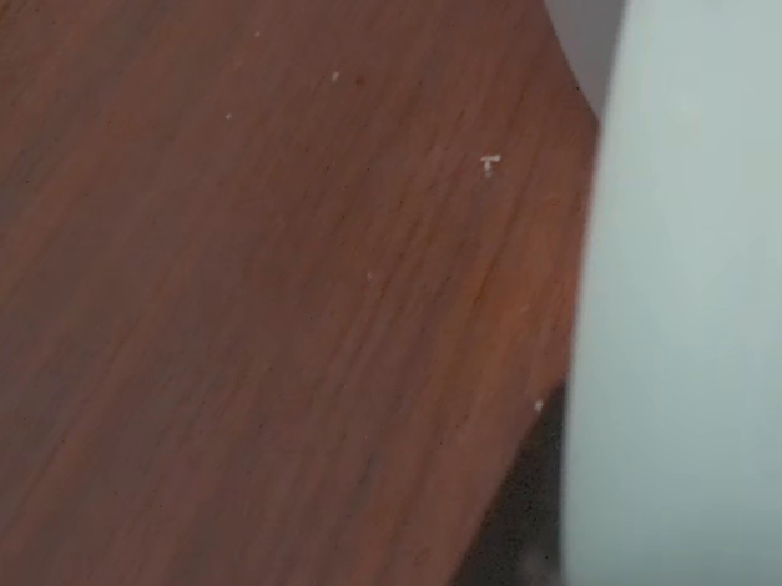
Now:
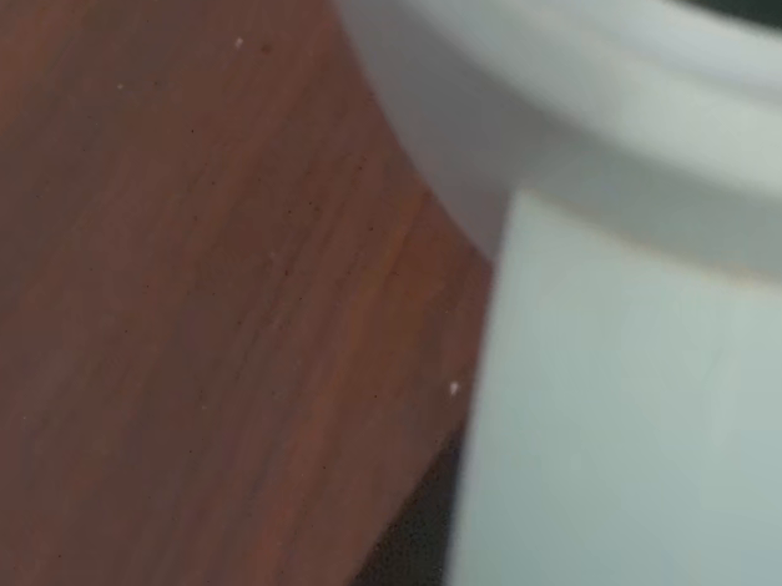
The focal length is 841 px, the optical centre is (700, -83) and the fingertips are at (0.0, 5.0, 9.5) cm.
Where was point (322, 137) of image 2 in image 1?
[414, 165]
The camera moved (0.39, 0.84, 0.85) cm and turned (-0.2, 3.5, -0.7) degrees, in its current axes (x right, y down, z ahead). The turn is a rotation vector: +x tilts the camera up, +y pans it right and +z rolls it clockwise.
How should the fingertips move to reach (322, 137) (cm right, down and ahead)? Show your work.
In image 1: (414, 165)
Lens distortion: small
Corrected for the turn = (414, 165) rotated by (0.2, -3.5, 0.7) degrees = (353, 164)
Shift in x = 353 − 322 = 31 px
Pixels from centre = 353 − 700 = -347 px
Depth = (focal length × move right − pixels from centre × move ahead) / shift = (841 × 0.39 − (-347) × 0.85) / 31 = (327.99 − (-294.95)) / 31 = 622.94 / 31 = 20.1 cm
Right of the camera ≈ -9.0 cm
Down from the camera ≈ 4.9 cm
From the fingertips = (right, down, depth) − fingertips = (-9.0, 4.9, 20.1) − (0.0, 5.0, 9.5) = (-9.0, -0.1, 10.6) cm
Between the fingers? no
